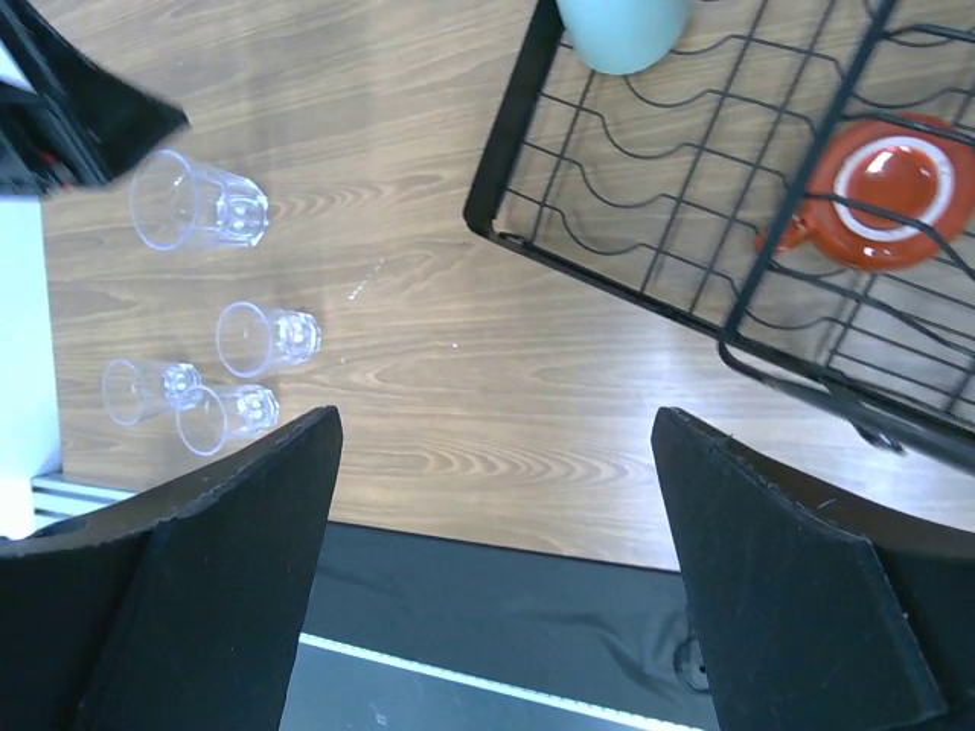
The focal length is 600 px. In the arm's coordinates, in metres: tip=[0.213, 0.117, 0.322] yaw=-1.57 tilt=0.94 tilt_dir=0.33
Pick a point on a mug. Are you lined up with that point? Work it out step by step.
Mug: pixel (620, 37)
Going straight down, the gripper lands at: (673, 396)
Offset right in the image ≈ -0.015 m
Offset up in the image ≈ 0.221 m
Image right, in the arm's axes = (cos(yaw), sin(yaw)) = (cos(-1.57), sin(-1.57)) = (0.001, -1.000)
Image up, in the arm's axes = (-sin(yaw), cos(yaw)) = (1.000, 0.001)
Move = offset right · image right + offset up · image up = -0.015 · (0.001, -1.000) + 0.221 · (1.000, 0.001) = (0.221, 0.015) m
Target = tip + move = (0.213, 0.117) + (0.221, 0.015) = (0.434, 0.132) m
Length of the move = √(0.221² + 0.015²) = 0.222 m
Lined up (within 0.02 m)? 0.222 ≥ 0.02, so no
